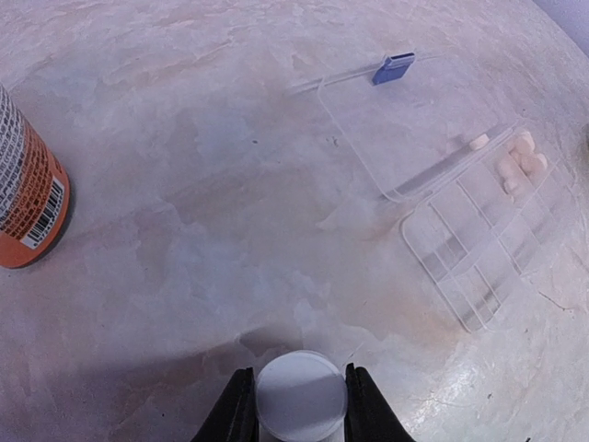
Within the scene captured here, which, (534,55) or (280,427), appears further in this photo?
(534,55)

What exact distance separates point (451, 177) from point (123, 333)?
0.163 meters

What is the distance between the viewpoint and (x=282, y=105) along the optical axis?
152mm

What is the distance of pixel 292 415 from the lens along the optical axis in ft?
0.266

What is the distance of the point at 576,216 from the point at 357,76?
0.579ft

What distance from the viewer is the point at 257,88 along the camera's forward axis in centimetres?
15.4

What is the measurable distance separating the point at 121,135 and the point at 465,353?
0.594ft

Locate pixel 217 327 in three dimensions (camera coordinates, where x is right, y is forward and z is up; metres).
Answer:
(-0.027, 0.109, -0.037)

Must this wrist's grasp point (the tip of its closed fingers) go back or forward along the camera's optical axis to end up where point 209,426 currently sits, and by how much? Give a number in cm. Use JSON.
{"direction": "back", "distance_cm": 3.2}

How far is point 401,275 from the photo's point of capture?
0.128 m

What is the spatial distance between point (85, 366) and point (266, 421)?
70 millimetres

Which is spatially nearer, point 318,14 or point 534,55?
point 318,14

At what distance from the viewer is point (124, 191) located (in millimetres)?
122

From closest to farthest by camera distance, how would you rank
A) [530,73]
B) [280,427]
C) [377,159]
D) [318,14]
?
[280,427] → [377,159] → [318,14] → [530,73]

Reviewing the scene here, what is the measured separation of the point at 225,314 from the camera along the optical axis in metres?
0.111

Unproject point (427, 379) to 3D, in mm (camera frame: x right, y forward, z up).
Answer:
(53, 112, -63)

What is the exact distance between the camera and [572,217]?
163 mm

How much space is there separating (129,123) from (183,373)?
11.2cm

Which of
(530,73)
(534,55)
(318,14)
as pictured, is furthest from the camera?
(534,55)

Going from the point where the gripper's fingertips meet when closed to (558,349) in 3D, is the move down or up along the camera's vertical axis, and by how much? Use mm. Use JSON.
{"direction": "down", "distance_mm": 18}

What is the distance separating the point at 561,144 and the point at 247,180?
0.802 ft

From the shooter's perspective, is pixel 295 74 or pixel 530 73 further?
pixel 530 73

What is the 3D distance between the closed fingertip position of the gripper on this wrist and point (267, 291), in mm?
36

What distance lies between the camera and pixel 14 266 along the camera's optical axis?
94mm

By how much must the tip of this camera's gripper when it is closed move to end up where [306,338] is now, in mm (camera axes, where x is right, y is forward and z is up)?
(3, 18, 9)

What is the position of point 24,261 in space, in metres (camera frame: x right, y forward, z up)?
(-0.104, 0.093, -0.015)

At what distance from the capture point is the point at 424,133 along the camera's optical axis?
0.532 ft
